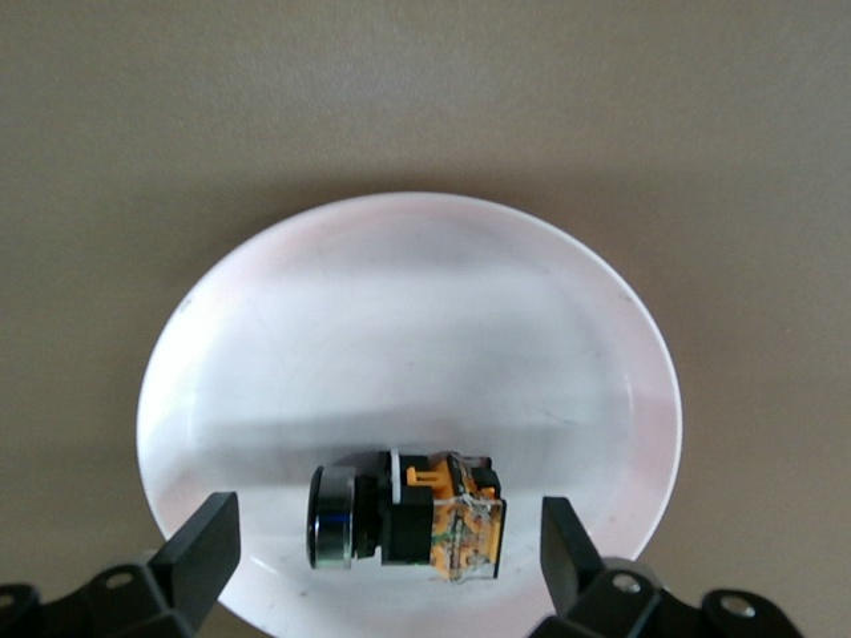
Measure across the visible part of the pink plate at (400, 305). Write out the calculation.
Real size: about 18.1 cm
Edges: (137, 415), (682, 415)
Size in pixels = 682 - 137 = 545 px
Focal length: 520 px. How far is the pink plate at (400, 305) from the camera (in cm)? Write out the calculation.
Depth = focal length * real size / size in pixels = 520 * 18.1 / 545 = 17.3 cm
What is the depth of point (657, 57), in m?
0.16
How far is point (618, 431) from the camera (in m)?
0.19
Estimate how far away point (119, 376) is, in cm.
18.1
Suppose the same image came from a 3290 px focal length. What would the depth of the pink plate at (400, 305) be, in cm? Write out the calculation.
Depth = focal length * real size / size in pixels = 3290 * 18.1 / 545 = 109.3 cm
